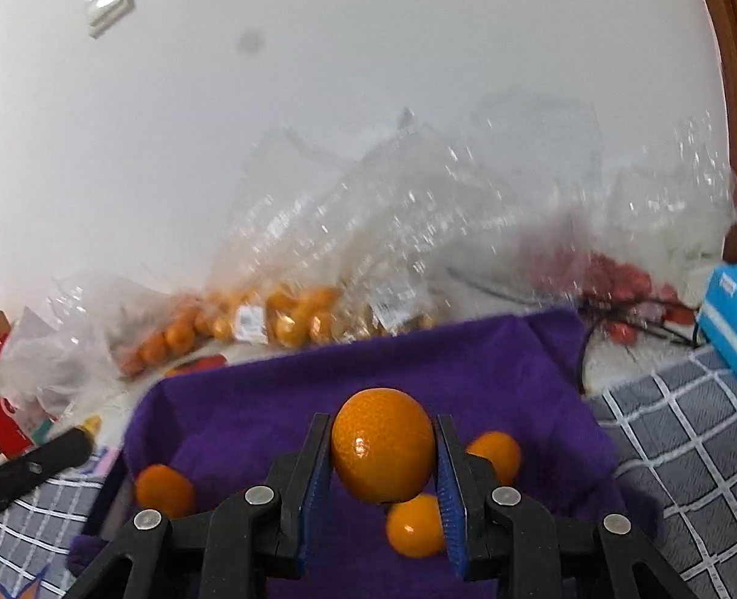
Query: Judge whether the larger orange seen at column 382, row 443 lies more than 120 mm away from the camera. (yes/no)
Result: No.
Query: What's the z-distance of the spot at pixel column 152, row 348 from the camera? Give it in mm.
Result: 408
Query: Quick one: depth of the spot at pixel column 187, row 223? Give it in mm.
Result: 448
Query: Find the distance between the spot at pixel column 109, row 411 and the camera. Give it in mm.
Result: 349
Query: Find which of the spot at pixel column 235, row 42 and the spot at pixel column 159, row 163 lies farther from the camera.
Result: spot at pixel column 159, row 163
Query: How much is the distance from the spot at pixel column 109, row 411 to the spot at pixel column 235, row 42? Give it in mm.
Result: 449
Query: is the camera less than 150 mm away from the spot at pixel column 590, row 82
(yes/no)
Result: No.
